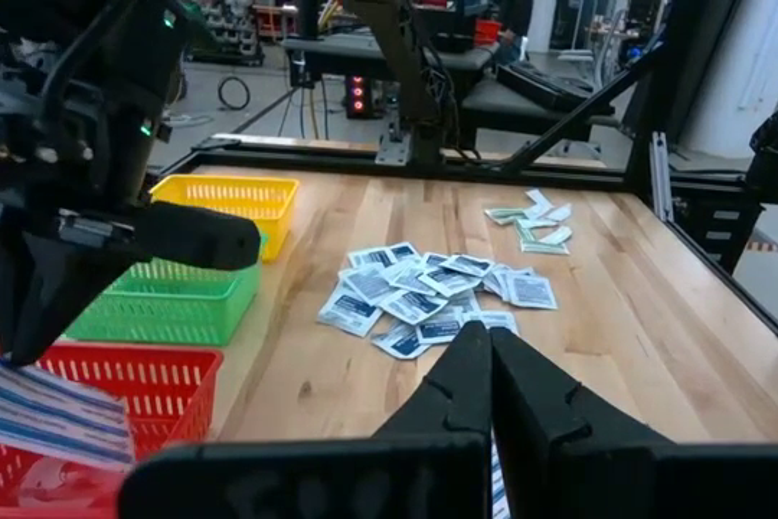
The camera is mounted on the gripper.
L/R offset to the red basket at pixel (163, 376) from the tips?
About 194 mm left, I think.
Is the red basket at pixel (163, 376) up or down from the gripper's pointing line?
Shift down.
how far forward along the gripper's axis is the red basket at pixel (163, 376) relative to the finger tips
156 mm along the approach axis.
